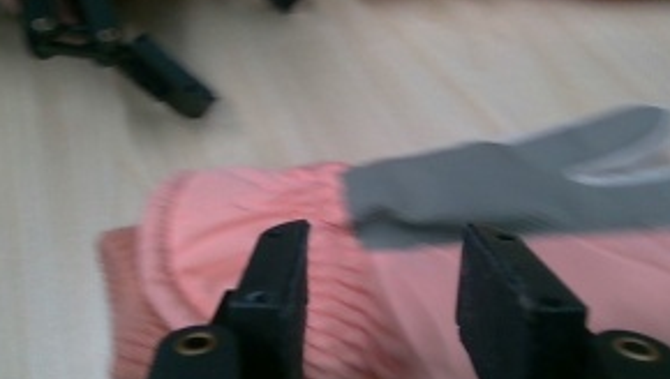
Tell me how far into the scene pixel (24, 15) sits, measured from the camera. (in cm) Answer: 19.4cm.
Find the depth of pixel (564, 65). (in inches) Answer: 9.2in.
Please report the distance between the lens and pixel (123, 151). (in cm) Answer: 22.7cm.
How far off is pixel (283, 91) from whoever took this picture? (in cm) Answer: 23.9cm.
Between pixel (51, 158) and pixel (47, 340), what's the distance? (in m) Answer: 0.089m.
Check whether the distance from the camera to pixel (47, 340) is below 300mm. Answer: Yes.
